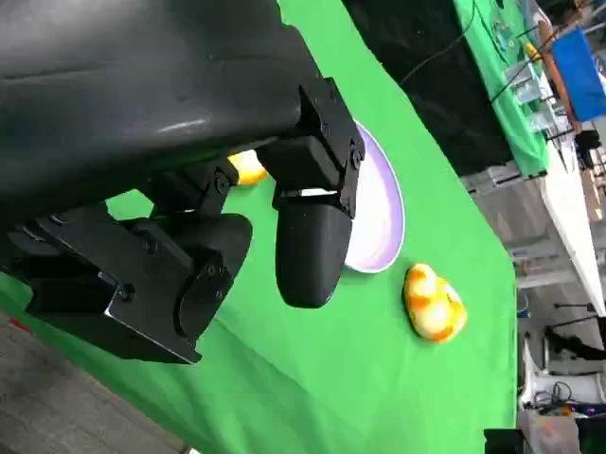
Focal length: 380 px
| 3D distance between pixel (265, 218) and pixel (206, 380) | 15 centimetres. |
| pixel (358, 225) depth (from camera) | 45 centimetres. |
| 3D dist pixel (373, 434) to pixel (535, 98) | 101 centimetres. |
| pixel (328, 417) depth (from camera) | 34 centimetres. |
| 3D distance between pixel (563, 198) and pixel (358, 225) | 129 centimetres. |
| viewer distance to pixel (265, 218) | 35 centimetres. |
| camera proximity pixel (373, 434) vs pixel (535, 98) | Pixel (373, 434). |
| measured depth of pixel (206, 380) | 27 centimetres. |
